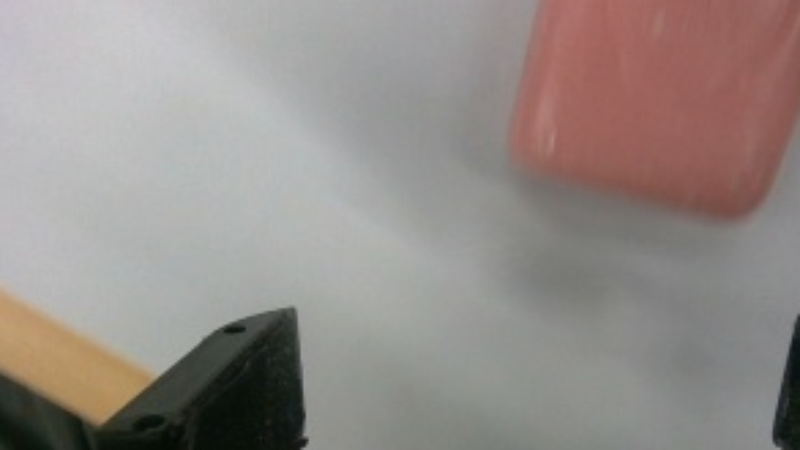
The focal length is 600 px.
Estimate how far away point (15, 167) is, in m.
0.155
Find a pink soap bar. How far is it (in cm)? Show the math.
Location: (667, 77)
Edges: (533, 43), (799, 107)
Apparent size = sqrt((799 - 533)^2 + (107 - 43)^2) = 274 px
Actual size: about 5.0 cm
Depth = focal length * actual size / apparent size = 600 * 5.0 / 274 = 10.9 cm
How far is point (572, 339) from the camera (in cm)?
15.7
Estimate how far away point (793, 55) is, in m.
0.104
